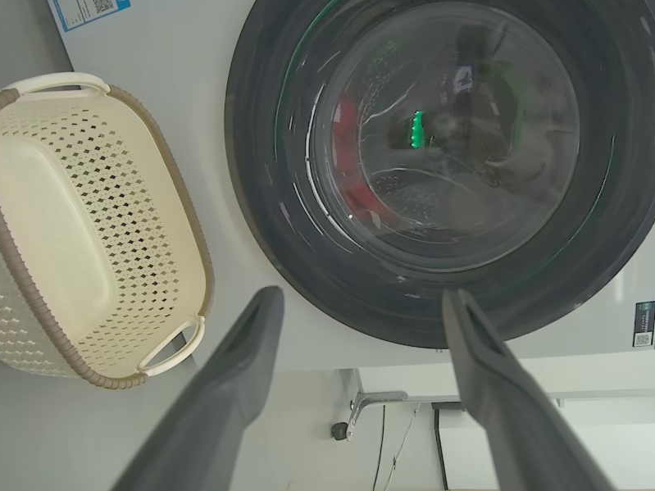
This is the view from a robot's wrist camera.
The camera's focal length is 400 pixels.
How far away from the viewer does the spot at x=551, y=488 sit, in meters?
~0.059 metres
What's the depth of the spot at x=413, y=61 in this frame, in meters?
~0.436 metres
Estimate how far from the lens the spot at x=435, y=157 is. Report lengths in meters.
~0.473 metres
